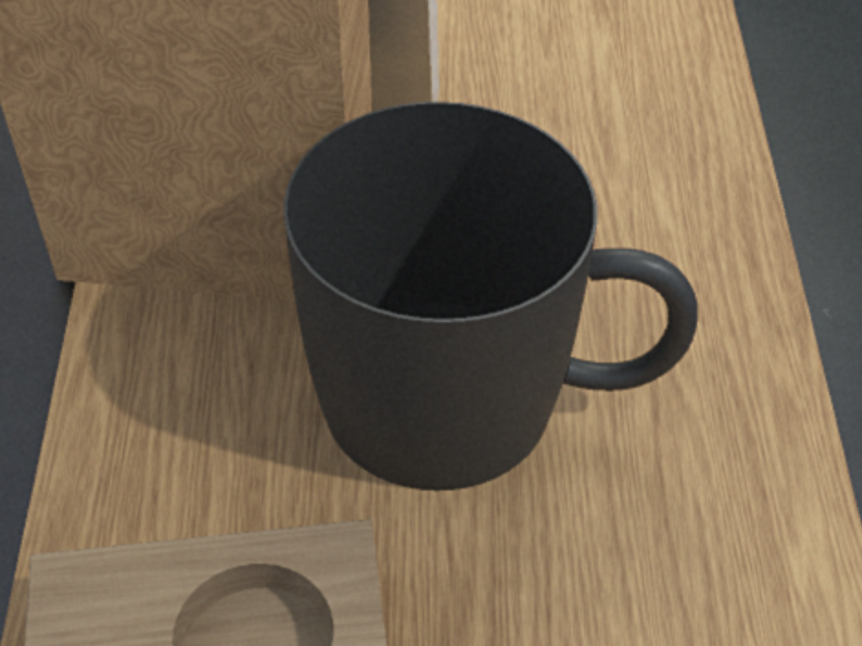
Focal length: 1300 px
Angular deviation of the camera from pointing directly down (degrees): 41
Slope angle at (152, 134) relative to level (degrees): 90
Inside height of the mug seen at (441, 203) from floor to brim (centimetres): 9
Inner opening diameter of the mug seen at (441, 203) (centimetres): 9
